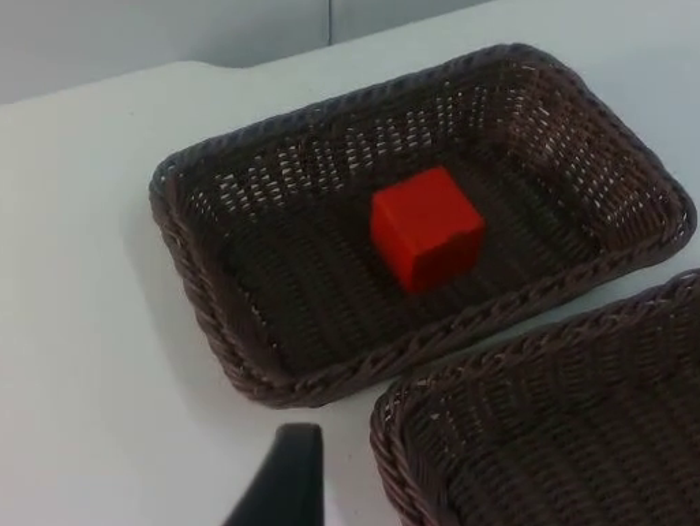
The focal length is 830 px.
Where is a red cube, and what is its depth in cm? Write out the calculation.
Pixel: (426, 227)
Endpoints: (401, 181), (453, 277)
Size in pixels = sqrt((453 - 401)^2 + (277 - 181)^2) = 109 px
Physical size ≈ 6.8 cm
Distance = focal length * physical size / size in pixels = 830 * 6.8 / 109 = 51.8 cm
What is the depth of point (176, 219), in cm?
48.7
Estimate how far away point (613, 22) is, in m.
0.703
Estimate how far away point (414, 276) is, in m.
0.498
